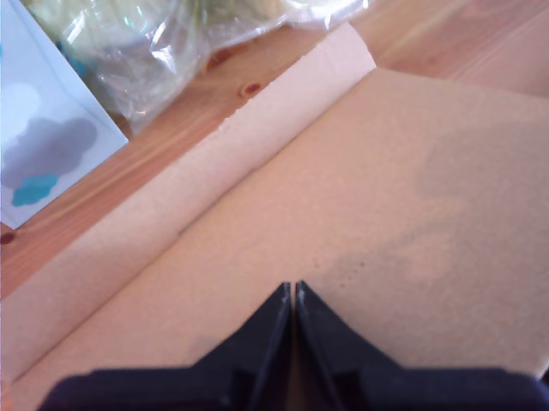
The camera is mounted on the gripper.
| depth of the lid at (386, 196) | 14.9 centimetres |
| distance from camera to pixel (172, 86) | 29.7 centimetres |
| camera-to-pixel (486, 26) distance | 29.0 centimetres |
